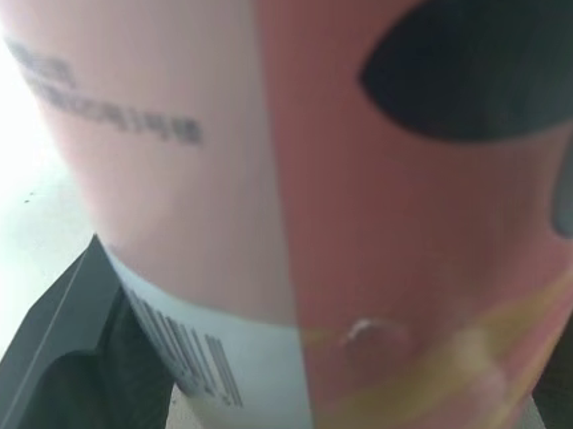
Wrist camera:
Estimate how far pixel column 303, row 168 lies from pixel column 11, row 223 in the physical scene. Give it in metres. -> 0.104
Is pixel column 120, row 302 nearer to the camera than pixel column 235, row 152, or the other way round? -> pixel column 235, row 152
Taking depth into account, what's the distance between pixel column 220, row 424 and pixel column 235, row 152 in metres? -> 0.039
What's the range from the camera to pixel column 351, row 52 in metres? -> 0.037
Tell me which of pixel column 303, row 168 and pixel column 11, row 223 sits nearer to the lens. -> pixel column 303, row 168
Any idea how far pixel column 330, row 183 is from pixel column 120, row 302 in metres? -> 0.034
